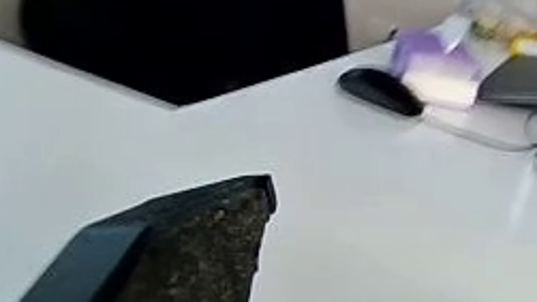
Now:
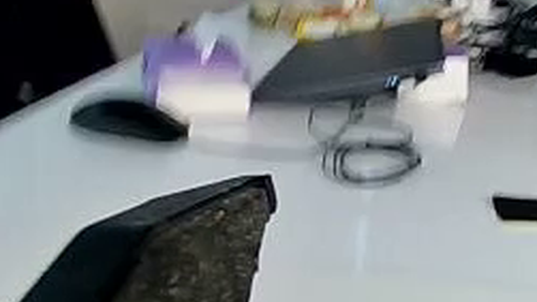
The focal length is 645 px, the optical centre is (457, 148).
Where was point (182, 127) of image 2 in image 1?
[421, 106]
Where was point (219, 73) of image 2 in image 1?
[455, 67]
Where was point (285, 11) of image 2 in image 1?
[503, 28]
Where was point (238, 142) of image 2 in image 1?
[462, 128]
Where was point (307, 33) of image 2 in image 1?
[520, 49]
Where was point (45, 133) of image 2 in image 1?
[318, 88]
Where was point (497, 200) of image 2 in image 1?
out of view
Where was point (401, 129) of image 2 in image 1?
out of view
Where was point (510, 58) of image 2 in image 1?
out of view
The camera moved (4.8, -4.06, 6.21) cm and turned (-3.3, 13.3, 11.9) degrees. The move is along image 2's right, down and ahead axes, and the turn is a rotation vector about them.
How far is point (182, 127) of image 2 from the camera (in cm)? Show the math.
In image 1: (421, 106)
Lens distortion: small
Without the rotation = (421, 106) rotated by (3.3, -13.3, -11.9) degrees = (254, 91)
Shift in x = 254 - 182 = 72 px
Pixels from centre = 254 - 457 = -203 px
Depth = (focal length · move right - pixels from centre · move ahead) / shift = (645 · 4.8 - (-203) · 6.21) / 72 = (3096 - (-1260.63)) / 72 = 4356.63 / 72 = 60.5 cm
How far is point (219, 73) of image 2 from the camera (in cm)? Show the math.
In image 1: (455, 67)
Lens distortion: small
Without the rotation = (455, 67) rotated by (3.3, -13.3, -11.9) degrees = (281, 44)
Shift in x = 281 - 219 = 62 px
Pixels from centre = 281 - 457 = -176 px
Depth = (focal length · move right - pixels from centre · move ahead) / shift = (645 · 4.8 - (-176) · 6.21) / 62 = (3096 - (-1092.96)) / 62 = 4188.96 / 62 = 67.6 cm
